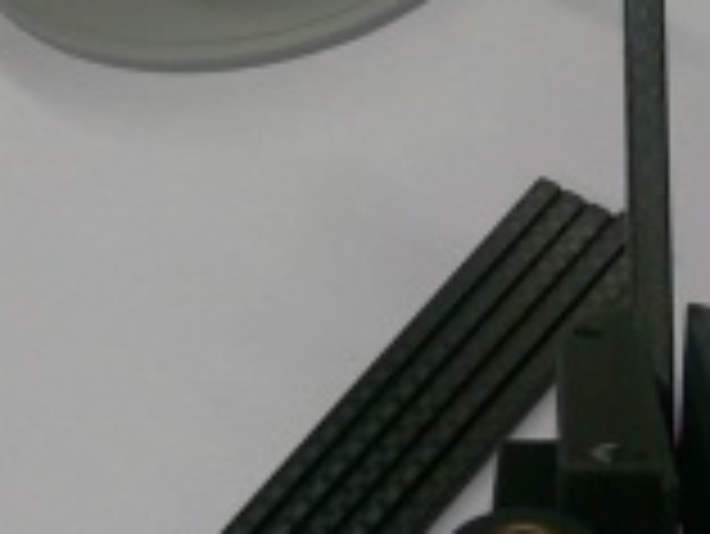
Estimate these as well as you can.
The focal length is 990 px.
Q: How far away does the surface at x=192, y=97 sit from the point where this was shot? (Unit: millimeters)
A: The surface at x=192, y=97 sits about 253 millimeters away.
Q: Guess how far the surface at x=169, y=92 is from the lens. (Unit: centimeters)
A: Around 25.5 centimeters.
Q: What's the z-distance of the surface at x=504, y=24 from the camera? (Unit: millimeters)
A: The camera is 245 millimeters from the surface at x=504, y=24.
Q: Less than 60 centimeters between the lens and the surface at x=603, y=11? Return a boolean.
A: true
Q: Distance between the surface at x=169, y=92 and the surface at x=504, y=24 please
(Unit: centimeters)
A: Around 8.3 centimeters.
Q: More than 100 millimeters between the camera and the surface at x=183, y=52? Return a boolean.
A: true
